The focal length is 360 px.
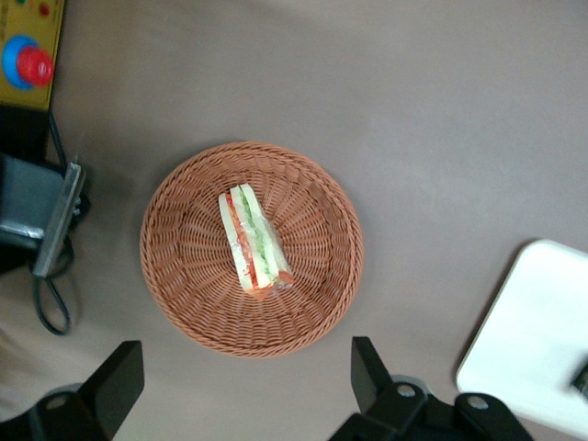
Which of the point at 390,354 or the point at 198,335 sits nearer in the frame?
the point at 198,335

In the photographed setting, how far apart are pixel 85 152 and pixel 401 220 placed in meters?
0.457

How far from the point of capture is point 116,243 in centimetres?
52.7

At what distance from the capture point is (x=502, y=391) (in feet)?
1.829

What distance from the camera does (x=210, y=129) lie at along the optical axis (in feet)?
1.604

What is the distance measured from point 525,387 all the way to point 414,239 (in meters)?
0.303

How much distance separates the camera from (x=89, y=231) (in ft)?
1.719

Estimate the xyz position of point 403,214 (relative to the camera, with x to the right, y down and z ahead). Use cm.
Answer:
(15.2, -1.5, 50.7)

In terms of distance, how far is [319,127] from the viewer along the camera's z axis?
0.485 m

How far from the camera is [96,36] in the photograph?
1.536 feet

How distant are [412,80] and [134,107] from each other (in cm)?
37.8

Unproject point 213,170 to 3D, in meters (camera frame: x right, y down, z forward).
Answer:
(-0.109, -0.072, 0.465)

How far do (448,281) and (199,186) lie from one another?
0.383 metres

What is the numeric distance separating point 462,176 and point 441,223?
0.233 feet

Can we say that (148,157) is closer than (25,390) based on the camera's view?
Yes

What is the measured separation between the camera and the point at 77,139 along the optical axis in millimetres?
496

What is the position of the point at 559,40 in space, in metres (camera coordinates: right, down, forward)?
(0.336, -0.236, 0.455)

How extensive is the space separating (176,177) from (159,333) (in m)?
0.264

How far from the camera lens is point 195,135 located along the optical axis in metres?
0.491

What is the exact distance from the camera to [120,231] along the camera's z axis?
52.3 cm
